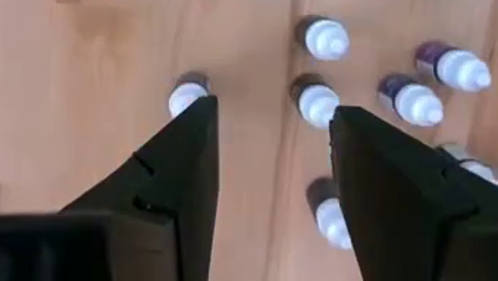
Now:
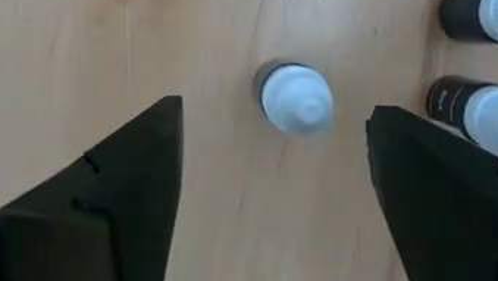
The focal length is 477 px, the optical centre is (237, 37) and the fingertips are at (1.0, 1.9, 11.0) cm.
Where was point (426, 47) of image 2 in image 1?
[289, 57]
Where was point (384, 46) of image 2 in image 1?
[260, 57]
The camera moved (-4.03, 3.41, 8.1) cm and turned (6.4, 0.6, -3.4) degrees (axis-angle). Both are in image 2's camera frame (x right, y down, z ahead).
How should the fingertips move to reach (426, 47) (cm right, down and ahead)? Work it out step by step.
Same point in image 1: (289, 57)
Lens distortion: small
With the camera's turn undone = (289, 57) rotated by (-6.4, -0.6, 3.4) degrees = (282, 114)
Parallax in x = 282 - 426 = -144 px
Pixels from centre = 282 - 237 = 45 px
Depth = (focal length * move right - pixels from centre * move ahead) / parallax = (477 * (-4.03) - 45 * 8.1) / (-144) = (-1922.31 - 364.5) / (-144) = -2286.81 / (-144) = 15.9 cm
Right of the camera = (x - centre x) * depth / focal length = (426 - 237) * 15.9 / 477 = 6.3 cm
Down from the camera = (y - centre y) * depth / focal length = (47 - 37) * 15.9 / 477 = 0.3 cm
Offset = (right, down, depth) - fingertips = (6.3, 0.3, 15.9) - (1.0, 1.9, 11.0) = (5.3, -1.6, 4.9) cm
Would the fingertips close on that exact spot? no
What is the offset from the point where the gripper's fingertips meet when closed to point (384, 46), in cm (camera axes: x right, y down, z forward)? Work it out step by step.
Same point in image 1: (260, 57)
Lens distortion: small
With the camera's turn undone = (260, 57) rotated by (-6.4, -0.6, 3.4) degrees = (252, 112)
Parallax in x = 252 - 384 = -132 px
Pixels from centre = 252 - 237 = 15 px
Depth = (focal length * move right - pixels from centre * move ahead) / parallax = (477 * (-4.03) - 15 * 8.1) / (-132) = (-1922.31 - 121.5) / (-132) = -2043.81 / (-132) = 15.5 cm
Right of the camera = (x - centre x) * depth / focal length = (384 - 237) * 15.5 / 477 = 4.8 cm
Down from the camera = (y - centre y) * depth / focal length = (46 - 37) * 15.5 / 477 = 0.3 cm
Offset = (right, down, depth) - fingertips = (4.8, 0.3, 15.5) - (1.0, 1.9, 11.0) = (3.8, -1.6, 4.5) cm
Would the fingertips close on that exact spot? no
